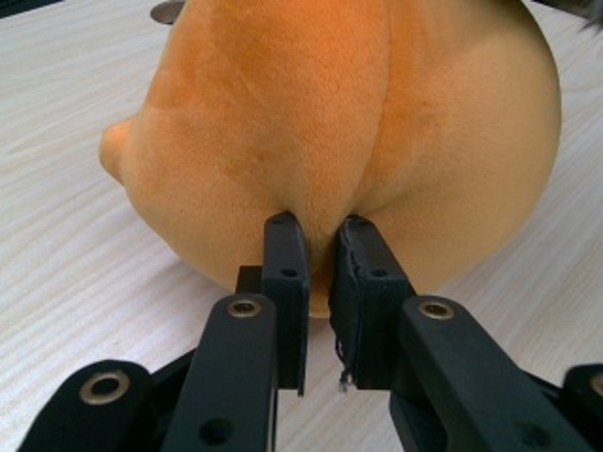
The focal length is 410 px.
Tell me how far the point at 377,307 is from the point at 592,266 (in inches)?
6.39

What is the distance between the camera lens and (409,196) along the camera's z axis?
0.109 metres

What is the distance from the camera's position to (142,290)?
0.551 ft

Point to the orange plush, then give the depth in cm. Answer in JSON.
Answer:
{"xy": [334, 121], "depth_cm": 11.1}

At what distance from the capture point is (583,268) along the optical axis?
7.47 inches

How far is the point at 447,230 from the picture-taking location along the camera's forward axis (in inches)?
4.66

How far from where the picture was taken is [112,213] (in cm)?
19.3

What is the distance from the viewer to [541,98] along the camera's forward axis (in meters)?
0.132

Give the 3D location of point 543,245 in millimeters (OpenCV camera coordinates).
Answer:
(113, 9, 197)

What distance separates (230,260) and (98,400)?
2.61 inches

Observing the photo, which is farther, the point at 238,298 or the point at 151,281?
the point at 151,281

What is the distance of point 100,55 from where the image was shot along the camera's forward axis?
0.930 ft

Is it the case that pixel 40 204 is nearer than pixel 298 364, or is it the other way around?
pixel 298 364

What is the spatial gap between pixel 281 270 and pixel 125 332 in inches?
4.12

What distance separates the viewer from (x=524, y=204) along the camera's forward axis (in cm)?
14.2

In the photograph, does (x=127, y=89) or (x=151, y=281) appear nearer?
(x=151, y=281)

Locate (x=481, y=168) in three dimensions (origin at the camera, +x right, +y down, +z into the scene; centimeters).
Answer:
(5.5, -1.8, 12.7)

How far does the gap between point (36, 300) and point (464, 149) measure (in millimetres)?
171
